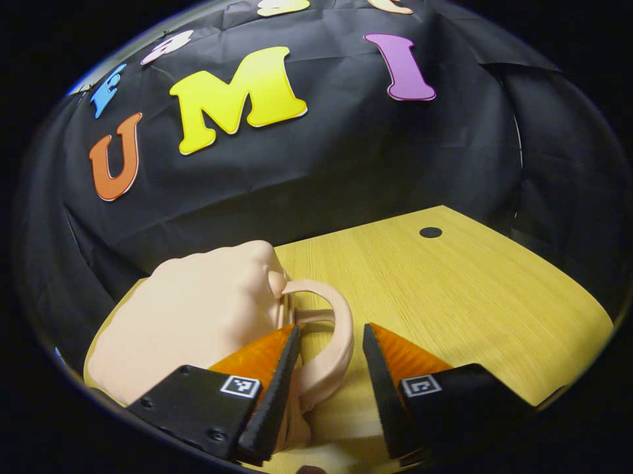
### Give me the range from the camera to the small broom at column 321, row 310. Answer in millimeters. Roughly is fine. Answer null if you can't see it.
null

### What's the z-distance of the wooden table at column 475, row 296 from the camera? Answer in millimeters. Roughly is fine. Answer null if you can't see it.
Roughly 207 millimeters.

